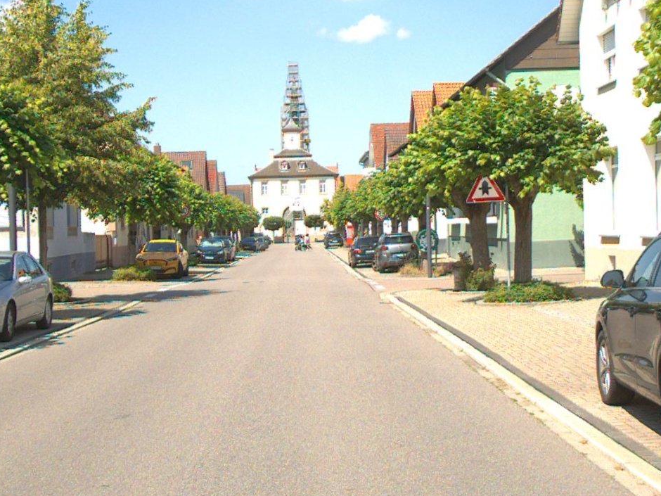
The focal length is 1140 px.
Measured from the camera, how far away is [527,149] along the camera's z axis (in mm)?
23200

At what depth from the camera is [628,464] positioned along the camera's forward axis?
804cm

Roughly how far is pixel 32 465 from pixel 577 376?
6478mm

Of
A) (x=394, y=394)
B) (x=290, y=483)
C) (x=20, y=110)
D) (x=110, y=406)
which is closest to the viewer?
(x=290, y=483)

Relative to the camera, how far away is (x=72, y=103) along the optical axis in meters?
29.1

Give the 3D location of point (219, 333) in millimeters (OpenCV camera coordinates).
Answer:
(-1836, 1345, 18656)

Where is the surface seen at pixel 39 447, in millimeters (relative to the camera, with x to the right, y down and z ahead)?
(-2269, 1475, 8813)

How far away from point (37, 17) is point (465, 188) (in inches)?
467

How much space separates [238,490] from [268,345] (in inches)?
372

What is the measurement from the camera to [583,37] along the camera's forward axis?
103ft

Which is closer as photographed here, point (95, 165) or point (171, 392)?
point (171, 392)

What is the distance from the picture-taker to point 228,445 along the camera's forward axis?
8.53m

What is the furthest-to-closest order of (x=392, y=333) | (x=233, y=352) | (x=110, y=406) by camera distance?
(x=392, y=333) → (x=233, y=352) → (x=110, y=406)

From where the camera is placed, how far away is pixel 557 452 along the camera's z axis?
8489 millimetres

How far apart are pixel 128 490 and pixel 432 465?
2.10 m

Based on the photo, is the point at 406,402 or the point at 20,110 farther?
the point at 20,110

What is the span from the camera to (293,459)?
7996 mm

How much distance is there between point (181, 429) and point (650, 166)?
19.3 metres

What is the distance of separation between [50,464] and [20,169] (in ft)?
53.3

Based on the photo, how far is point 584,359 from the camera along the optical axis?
14033 mm

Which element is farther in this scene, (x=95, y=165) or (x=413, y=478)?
(x=95, y=165)

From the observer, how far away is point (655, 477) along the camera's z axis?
294 inches

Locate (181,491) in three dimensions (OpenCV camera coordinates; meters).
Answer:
(-0.92, 1.43, 7.02)
